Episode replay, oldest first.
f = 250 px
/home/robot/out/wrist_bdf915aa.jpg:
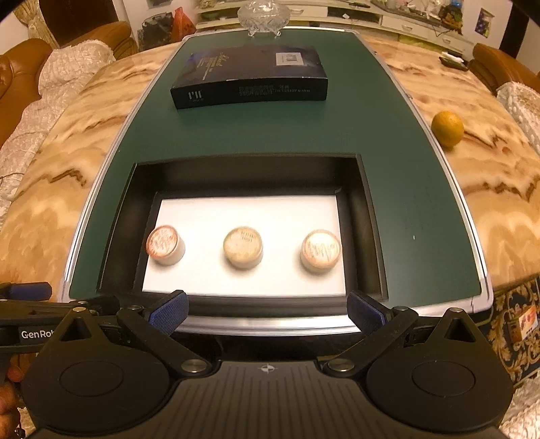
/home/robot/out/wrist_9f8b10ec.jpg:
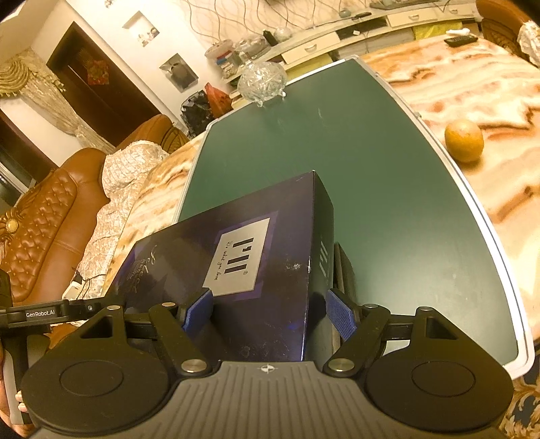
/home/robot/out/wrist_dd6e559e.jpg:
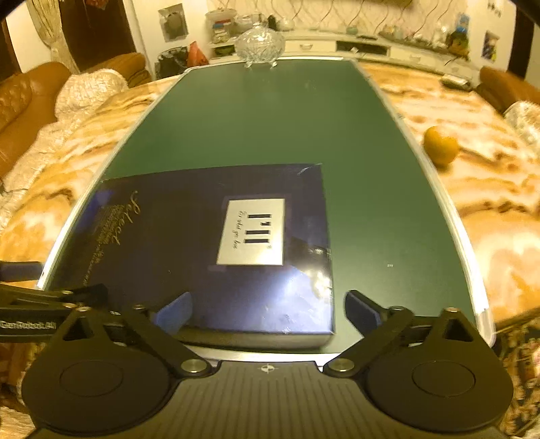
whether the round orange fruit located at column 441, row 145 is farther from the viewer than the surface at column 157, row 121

Nope.

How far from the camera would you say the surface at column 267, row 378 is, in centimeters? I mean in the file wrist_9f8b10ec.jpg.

Around 5.2 cm.

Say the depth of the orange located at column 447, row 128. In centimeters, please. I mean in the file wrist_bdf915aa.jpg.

Around 32.3 cm.

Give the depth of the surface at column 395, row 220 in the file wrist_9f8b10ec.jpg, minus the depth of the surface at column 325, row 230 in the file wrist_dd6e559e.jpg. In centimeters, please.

9.8 cm.

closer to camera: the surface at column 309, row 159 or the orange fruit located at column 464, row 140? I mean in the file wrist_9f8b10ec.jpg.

The orange fruit located at column 464, row 140.

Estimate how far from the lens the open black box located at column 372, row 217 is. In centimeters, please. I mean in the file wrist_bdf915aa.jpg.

Around 22.4 cm.

